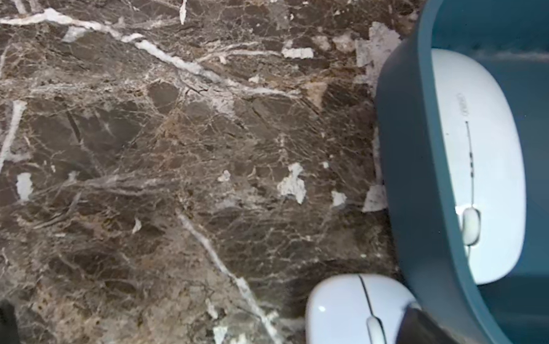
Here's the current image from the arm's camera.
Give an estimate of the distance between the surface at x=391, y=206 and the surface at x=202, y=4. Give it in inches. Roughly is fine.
I get 6 in.
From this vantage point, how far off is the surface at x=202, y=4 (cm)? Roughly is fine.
It's roughly 22 cm from the lens.
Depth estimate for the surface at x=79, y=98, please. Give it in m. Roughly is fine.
Estimated at 0.20 m.
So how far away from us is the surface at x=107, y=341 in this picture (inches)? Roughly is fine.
The depth is 8 in.
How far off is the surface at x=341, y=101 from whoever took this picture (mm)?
The depth is 236 mm.
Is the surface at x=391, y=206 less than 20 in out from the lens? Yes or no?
Yes.
